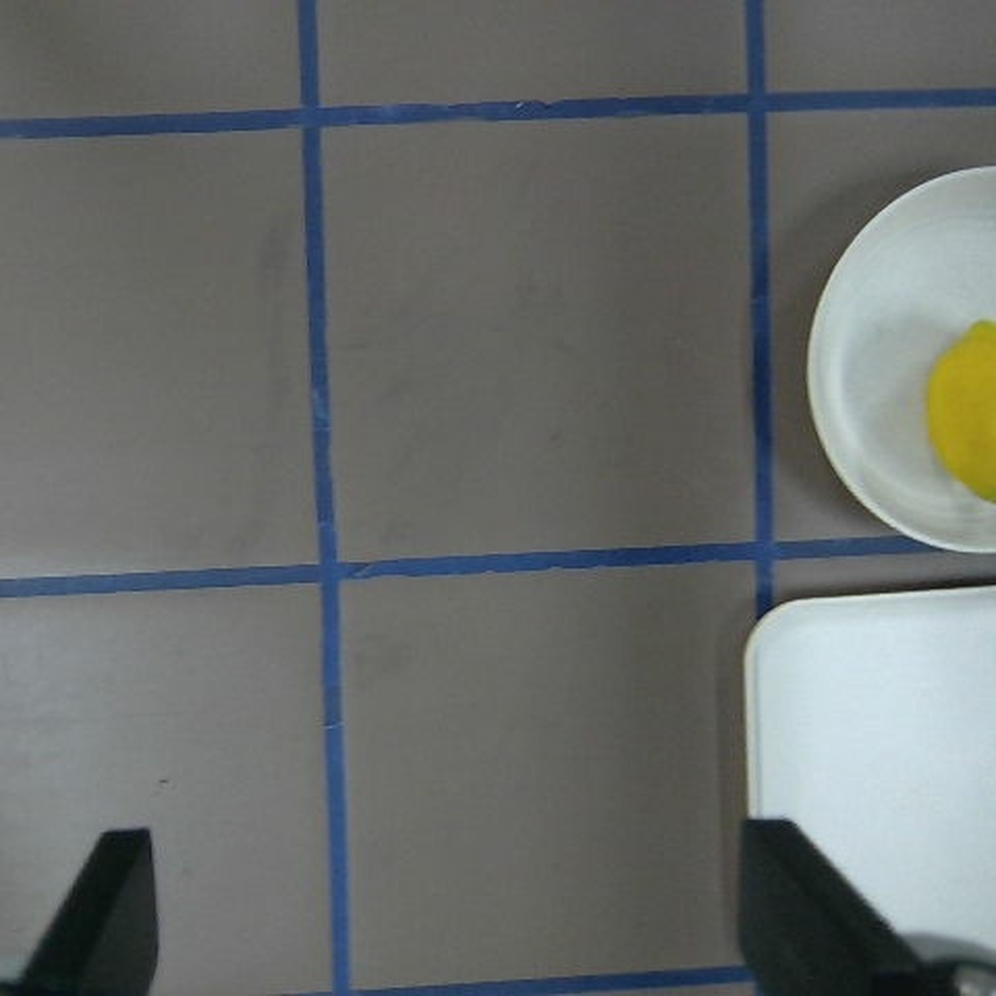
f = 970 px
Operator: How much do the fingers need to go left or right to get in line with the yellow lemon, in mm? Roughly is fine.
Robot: 290 mm right, approximately.
